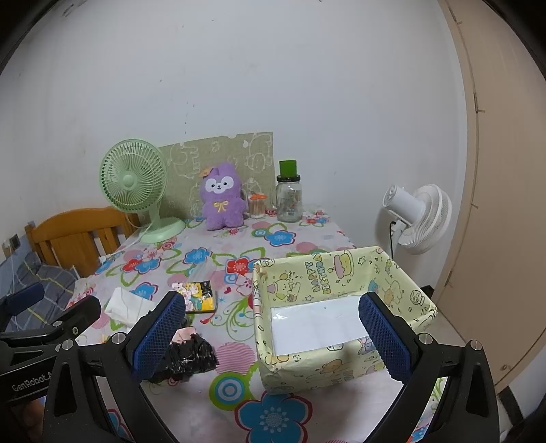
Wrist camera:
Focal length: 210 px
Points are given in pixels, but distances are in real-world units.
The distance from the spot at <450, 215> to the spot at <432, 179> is 14.5 inches.
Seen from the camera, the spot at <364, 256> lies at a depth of 11.7 inches.
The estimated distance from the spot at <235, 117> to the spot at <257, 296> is 24.7 inches.
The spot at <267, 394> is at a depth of 7.7 inches.
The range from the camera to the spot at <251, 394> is 7.7 inches.
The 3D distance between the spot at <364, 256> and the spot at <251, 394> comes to 9.8 inches.
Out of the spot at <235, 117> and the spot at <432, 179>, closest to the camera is the spot at <235, 117>.
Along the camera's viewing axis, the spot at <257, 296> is 8.8 inches out.
